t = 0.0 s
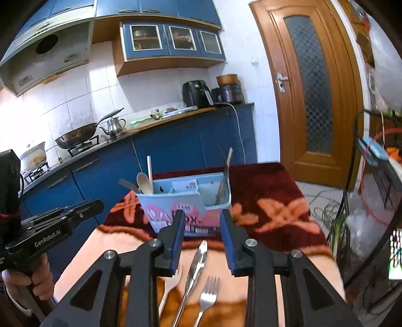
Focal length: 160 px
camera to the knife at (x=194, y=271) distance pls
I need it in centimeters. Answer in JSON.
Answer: {"value_cm": 22.4}
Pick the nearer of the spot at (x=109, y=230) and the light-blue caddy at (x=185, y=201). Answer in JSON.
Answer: {"value": "light-blue caddy at (x=185, y=201)"}
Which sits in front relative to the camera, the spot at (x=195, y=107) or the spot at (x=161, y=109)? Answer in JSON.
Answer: {"value": "spot at (x=195, y=107)"}
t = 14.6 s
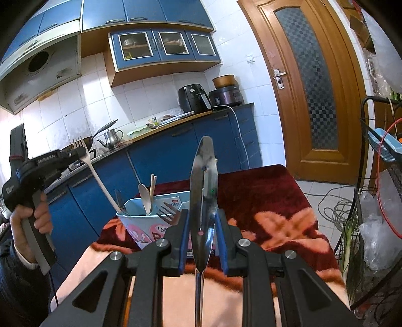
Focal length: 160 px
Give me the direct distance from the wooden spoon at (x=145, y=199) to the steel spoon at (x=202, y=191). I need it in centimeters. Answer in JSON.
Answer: {"value_cm": 19.1}
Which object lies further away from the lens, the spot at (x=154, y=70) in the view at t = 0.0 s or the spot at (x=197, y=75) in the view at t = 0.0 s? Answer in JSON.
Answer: {"value": "spot at (x=197, y=75) in the view at t = 0.0 s"}
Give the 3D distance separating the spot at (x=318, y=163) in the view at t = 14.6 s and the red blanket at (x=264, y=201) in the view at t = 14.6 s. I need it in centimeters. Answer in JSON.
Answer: {"value_cm": 114.7}
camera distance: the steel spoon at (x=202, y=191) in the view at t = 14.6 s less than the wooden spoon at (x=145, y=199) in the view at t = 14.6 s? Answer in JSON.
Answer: {"value": true}
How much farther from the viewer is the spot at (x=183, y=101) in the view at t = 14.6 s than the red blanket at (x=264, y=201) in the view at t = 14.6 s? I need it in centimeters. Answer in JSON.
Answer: {"value_cm": 89.1}
